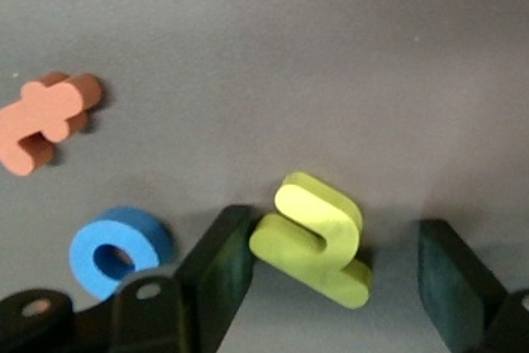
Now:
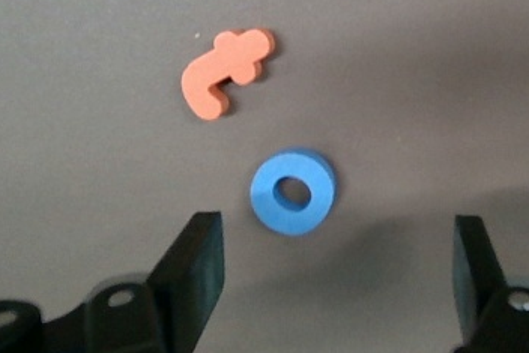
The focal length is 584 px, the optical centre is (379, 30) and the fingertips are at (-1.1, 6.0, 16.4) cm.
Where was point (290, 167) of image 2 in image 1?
[111, 235]
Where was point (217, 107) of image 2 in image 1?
[29, 162]
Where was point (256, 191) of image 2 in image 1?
[74, 258]
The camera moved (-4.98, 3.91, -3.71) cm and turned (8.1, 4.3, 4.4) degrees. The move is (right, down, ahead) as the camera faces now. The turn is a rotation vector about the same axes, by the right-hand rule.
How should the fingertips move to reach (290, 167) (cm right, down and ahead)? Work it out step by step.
Same point in image 1: (111, 235)
Lens distortion: small
Without the rotation = (111, 235) rotated by (-8.1, -4.3, -4.4) degrees = (57, 368)
Shift in x = 57 - 290 = -233 px
Pixels from centre = 57 - 379 = -322 px
Depth = (focal length * move right - pixels from centre * move ahead) / shift = (584 * (-4.98) - (-322) * (-3.71)) / (-233) = (-2908.32 - 1194.62) / (-233) = -4102.94 / (-233) = 17.6 cm
Right of the camera = (x - centre x) * depth / focal length = (290 - 379) * 17.6 / 584 = -2.7 cm
Down from the camera = (y - centre y) * depth / focal length = (167 - 30) * 17.6 / 584 = 4.1 cm
Offset = (right, down, depth) - fingertips = (-2.7, 4.1, 17.6) - (-1.1, 6.0, 16.4) = (-1.6, -1.9, 1.2) cm
If I closed now, would that point be between the fingertips? maybe
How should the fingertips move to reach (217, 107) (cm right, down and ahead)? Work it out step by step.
Same point in image 1: (29, 162)
Lens distortion: small
Without the rotation = (29, 162) rotated by (-8.1, -4.3, -4.4) degrees = (-37, 293)
Shift in x = -37 - 217 = -254 px
Pixels from centre = -37 - 379 = -416 px
Depth = (focal length * move right - pixels from centre * move ahead) / shift = (584 * (-4.98) - (-416) * (-3.71)) / (-254) = (-2908.32 - 1543.36) / (-254) = -4451.68 / (-254) = 17.5 cm
Right of the camera = (x - centre x) * depth / focal length = (217 - 379) * 17.5 / 584 = -4.9 cm
Down from the camera = (y - centre y) * depth / focal length = (107 - 30) * 17.5 / 584 = 2.3 cm
Offset = (right, down, depth) - fingertips = (-4.9, 2.3, 17.5) - (-1.1, 6.0, 16.4) = (-3.8, -3.7, 1.1) cm
If I closed now, would that point be between the fingertips? no
